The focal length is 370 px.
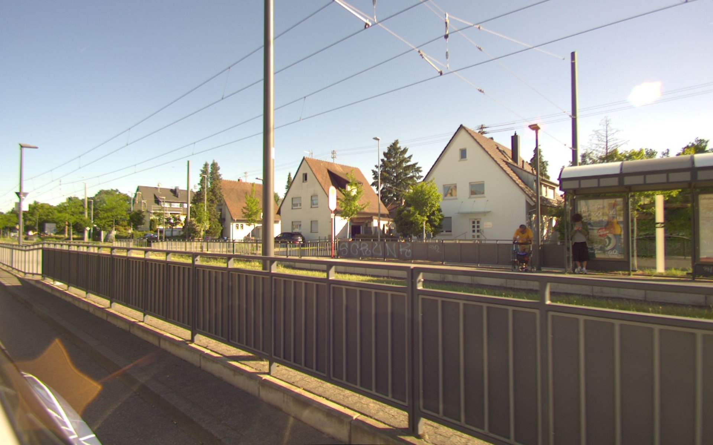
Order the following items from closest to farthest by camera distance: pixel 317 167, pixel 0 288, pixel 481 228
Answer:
pixel 0 288 < pixel 481 228 < pixel 317 167

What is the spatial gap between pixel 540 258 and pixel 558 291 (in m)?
3.00

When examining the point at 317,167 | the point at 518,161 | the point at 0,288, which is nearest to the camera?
the point at 0,288

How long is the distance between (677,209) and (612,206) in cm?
1208

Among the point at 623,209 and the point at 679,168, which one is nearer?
the point at 679,168

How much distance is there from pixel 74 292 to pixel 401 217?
39.7m

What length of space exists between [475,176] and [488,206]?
2.49 meters

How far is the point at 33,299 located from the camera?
7440 mm

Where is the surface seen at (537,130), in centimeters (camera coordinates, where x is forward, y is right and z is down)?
(1226, 617, -293)

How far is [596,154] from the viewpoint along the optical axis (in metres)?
26.2

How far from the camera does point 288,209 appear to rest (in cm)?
4340

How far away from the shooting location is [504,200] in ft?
89.0

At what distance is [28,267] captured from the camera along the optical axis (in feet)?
36.3

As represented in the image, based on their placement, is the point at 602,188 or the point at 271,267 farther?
the point at 271,267

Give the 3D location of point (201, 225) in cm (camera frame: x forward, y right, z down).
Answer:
(4096, -1649, 44)

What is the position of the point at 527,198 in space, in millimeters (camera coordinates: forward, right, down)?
(26032, 12432, -1568)

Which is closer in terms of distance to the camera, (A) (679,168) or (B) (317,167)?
(A) (679,168)

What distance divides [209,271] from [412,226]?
1629 cm

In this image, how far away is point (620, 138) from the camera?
26.2 meters

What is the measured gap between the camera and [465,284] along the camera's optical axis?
10.0m

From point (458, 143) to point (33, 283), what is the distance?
89.1ft

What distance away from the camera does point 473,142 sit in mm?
28791

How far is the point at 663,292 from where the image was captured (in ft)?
26.2
